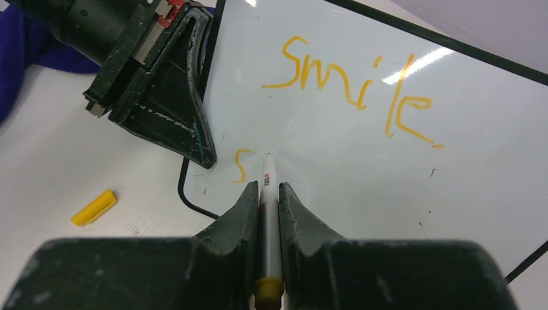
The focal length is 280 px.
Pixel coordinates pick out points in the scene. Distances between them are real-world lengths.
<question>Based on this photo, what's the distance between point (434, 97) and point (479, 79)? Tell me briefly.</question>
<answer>~0.031 meters</answer>
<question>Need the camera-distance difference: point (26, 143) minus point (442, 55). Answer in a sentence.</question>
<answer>It's 0.093 meters deeper.</answer>
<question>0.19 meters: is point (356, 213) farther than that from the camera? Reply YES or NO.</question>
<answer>YES</answer>
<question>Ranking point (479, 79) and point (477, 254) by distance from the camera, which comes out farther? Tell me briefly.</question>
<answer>Probably point (479, 79).</answer>
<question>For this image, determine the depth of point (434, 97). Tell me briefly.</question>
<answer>Somewhere near 0.210 meters.</answer>
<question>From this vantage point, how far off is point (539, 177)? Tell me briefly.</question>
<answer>Looks like 0.217 meters.</answer>
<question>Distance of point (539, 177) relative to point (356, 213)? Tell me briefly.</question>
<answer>Somewhere around 0.143 meters.</answer>
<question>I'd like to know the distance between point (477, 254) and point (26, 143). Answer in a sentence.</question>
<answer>It comes to 0.383 meters.</answer>
